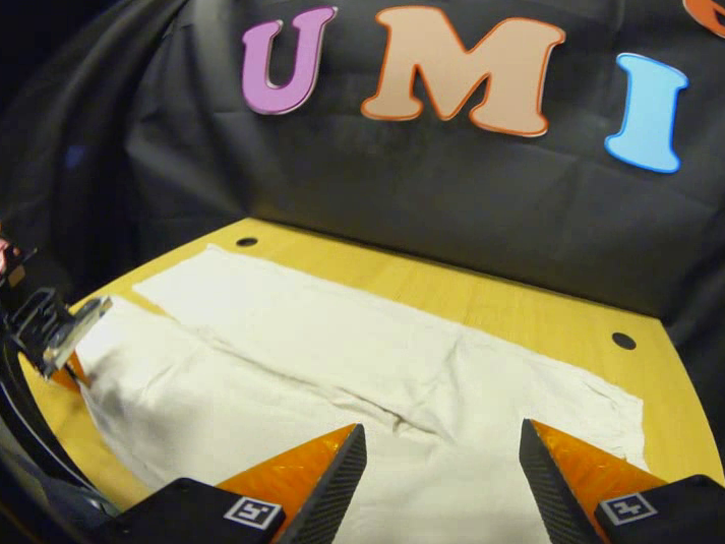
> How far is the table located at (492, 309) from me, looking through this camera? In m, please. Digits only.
0.539
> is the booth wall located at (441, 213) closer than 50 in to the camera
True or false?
true
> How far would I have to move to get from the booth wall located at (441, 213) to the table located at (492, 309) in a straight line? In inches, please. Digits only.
9.0
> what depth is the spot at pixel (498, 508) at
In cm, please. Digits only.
19.6
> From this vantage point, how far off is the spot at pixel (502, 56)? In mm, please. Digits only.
391
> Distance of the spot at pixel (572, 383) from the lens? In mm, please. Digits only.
337
